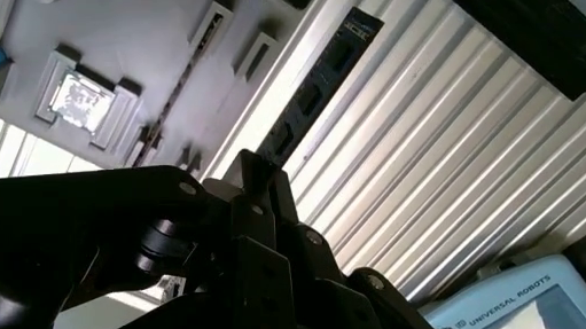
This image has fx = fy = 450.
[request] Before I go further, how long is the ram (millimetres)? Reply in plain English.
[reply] It comes to about 54 mm.
